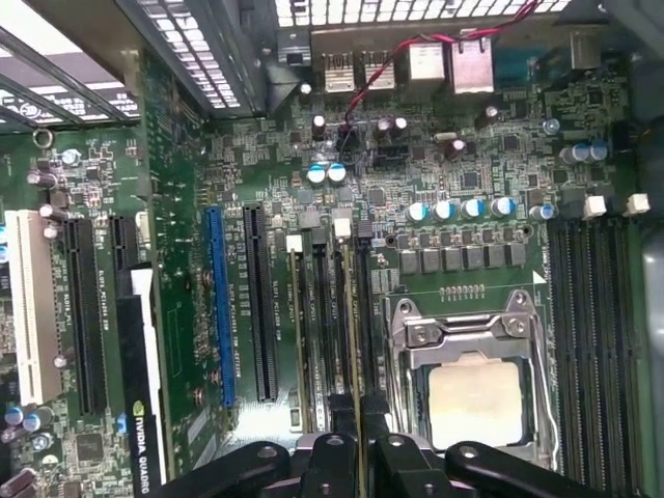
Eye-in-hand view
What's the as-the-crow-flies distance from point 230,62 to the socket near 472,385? approx. 6.7 in
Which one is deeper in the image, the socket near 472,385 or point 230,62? the socket near 472,385
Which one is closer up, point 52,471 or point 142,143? point 142,143
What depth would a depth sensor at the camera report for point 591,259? approx. 7.8 in
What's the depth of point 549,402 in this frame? approx. 7.7 in
